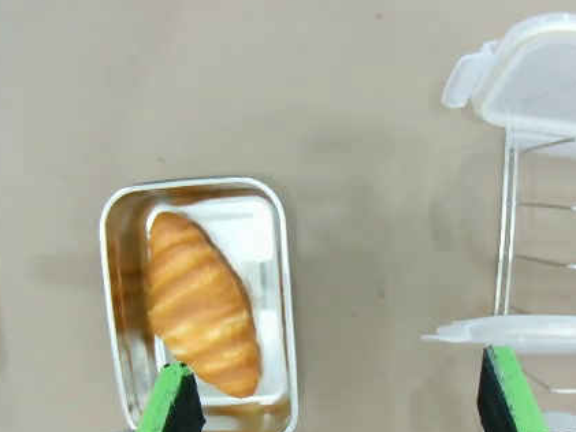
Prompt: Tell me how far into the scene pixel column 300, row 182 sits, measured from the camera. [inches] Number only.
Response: 14.3

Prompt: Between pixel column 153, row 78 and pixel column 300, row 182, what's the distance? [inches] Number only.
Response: 5.6

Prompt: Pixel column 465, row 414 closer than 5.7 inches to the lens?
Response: No.

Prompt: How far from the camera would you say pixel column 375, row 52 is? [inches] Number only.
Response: 13.9

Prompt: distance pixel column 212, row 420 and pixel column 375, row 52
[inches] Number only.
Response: 12.2

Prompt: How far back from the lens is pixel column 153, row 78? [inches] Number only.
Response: 14.6

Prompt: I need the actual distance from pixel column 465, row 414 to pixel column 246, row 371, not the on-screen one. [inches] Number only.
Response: 7.0

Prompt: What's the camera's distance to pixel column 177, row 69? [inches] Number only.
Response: 14.6

